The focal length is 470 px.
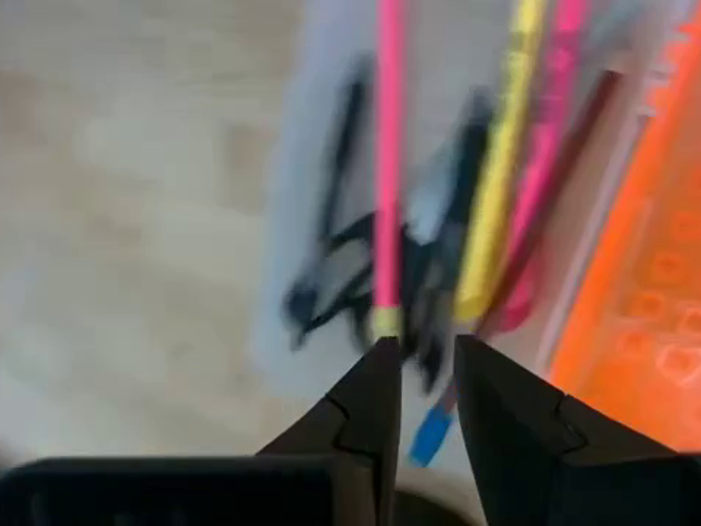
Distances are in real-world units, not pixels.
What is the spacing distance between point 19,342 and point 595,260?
0.440 m

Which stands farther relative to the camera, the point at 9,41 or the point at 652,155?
the point at 9,41

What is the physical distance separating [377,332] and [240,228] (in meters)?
0.103

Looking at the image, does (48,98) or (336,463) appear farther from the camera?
(48,98)

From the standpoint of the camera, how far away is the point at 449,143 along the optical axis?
20.9 cm

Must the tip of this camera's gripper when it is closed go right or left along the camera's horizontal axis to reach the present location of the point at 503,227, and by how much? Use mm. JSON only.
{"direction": "right", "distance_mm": 49}

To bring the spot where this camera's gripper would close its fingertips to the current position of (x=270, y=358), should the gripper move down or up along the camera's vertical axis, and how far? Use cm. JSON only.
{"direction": "down", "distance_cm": 3.7}

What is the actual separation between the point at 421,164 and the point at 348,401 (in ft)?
0.530

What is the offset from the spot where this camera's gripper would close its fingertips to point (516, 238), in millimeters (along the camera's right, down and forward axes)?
(55, -31, 92)

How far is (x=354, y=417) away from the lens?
2.67 inches

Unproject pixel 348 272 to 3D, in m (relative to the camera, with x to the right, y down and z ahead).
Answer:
(-0.001, 0.005, 0.246)

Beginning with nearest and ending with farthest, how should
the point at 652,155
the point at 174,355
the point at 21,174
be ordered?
1. the point at 652,155
2. the point at 174,355
3. the point at 21,174

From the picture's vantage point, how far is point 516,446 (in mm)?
68

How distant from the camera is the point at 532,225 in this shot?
0.197m

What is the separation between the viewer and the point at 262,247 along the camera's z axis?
0.268 m

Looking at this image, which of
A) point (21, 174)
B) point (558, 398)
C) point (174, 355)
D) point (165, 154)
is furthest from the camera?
point (21, 174)

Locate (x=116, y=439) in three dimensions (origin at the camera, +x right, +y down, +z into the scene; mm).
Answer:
(-181, 136, 373)

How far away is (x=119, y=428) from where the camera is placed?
0.368 meters

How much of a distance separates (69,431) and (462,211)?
1.237 feet

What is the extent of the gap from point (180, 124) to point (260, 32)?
74 mm

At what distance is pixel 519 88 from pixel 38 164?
331 millimetres

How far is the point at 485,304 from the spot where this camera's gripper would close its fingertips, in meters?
0.112

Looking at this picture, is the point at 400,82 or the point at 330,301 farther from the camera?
the point at 330,301

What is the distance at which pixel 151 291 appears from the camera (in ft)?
1.051

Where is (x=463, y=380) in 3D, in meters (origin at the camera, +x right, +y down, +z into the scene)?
(0.023, 0.024, 0.094)

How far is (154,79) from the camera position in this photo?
284mm

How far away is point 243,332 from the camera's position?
29.0 cm
